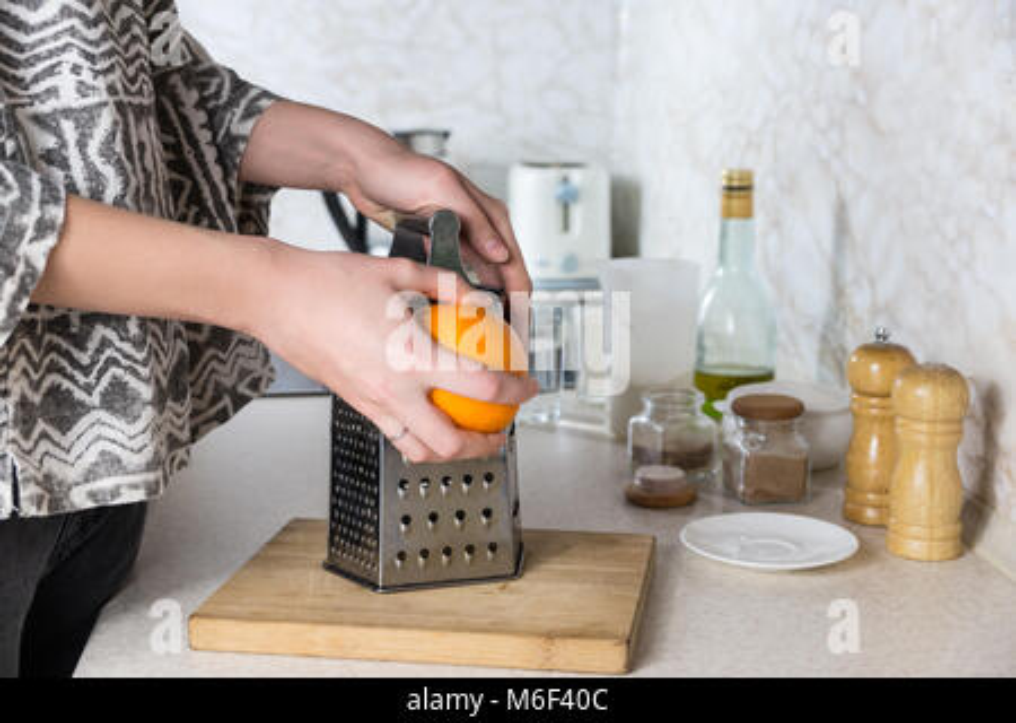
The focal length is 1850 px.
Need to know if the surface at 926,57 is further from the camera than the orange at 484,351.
Yes
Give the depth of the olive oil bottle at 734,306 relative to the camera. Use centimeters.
180.1cm
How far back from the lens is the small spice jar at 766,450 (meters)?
1.533m
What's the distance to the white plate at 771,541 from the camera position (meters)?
1.428m
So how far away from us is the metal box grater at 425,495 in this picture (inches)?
52.1in
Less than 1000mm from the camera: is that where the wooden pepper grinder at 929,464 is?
No
